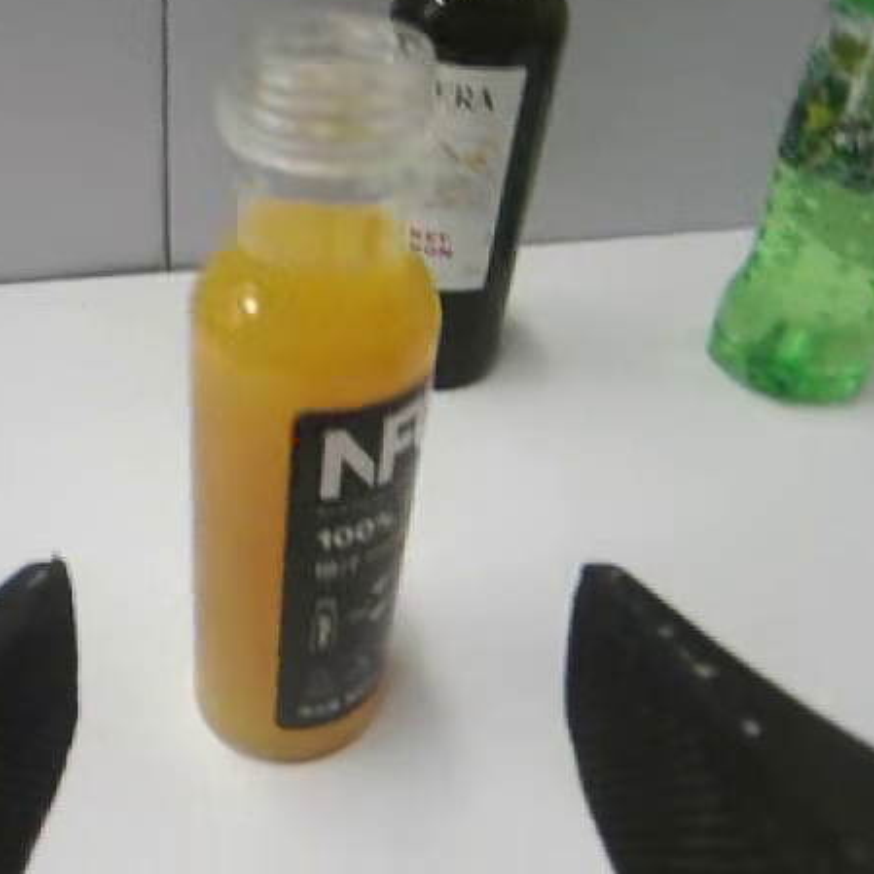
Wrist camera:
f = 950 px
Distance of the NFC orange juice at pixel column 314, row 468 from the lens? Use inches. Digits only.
7.9
